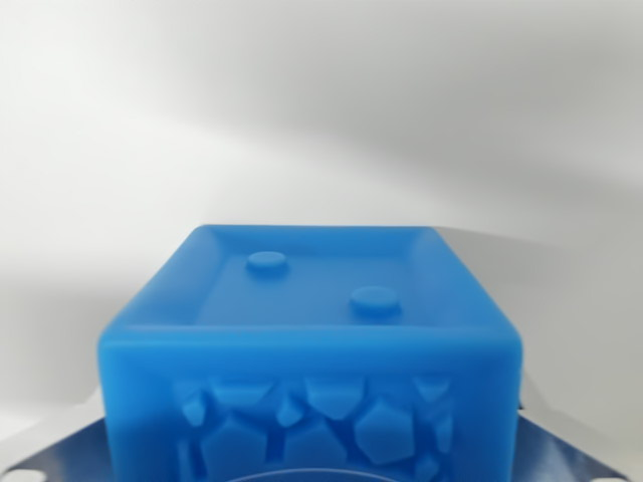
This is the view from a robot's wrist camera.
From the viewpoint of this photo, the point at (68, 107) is 0.107 m away.
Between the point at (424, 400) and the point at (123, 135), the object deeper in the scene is the point at (123, 135).
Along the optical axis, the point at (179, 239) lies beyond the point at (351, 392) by 0.046 m.
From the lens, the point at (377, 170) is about 0.110 m away.
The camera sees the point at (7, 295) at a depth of 0.119 m.
